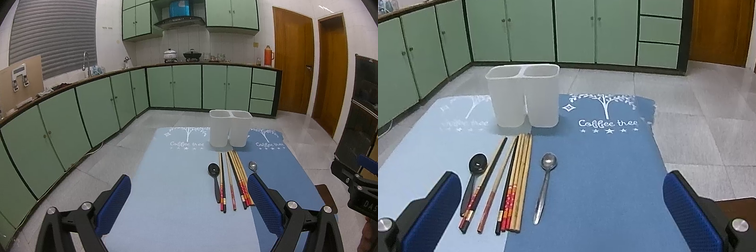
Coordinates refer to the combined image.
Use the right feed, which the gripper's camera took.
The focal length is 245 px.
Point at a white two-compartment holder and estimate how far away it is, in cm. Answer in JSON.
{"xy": [524, 95], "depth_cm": 50.9}
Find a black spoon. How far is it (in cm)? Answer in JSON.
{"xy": [478, 163], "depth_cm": 42.3}
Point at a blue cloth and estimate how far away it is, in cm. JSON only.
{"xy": [594, 204], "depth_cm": 35.0}
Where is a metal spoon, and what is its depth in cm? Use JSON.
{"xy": [548, 161], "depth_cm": 43.2}
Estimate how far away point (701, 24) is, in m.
2.222
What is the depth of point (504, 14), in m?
2.157
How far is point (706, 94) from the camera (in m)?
1.718
